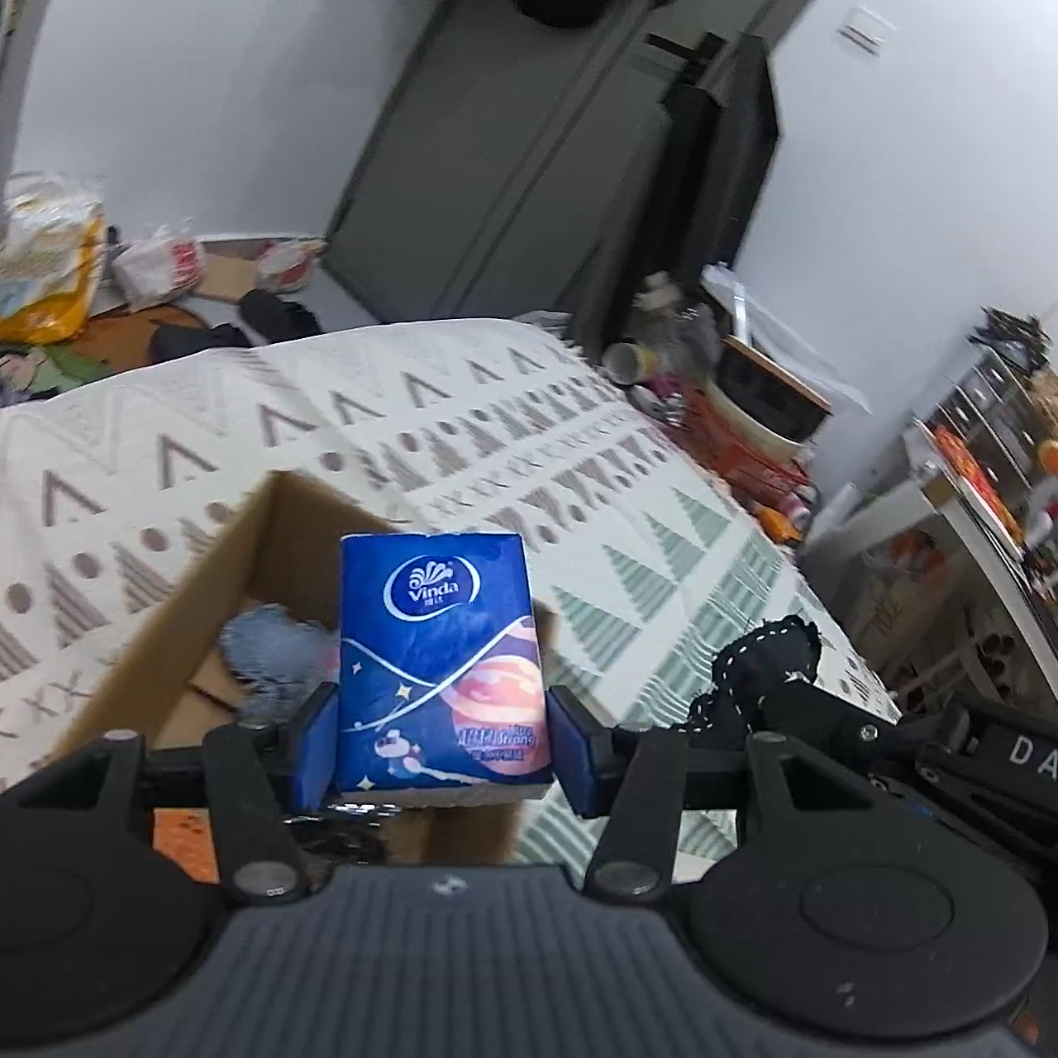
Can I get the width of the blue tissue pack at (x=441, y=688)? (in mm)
47
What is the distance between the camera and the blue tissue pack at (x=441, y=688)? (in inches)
5.4
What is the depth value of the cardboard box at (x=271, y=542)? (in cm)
30.9
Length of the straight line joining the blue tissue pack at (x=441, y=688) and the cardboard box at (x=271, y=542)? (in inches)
7.7
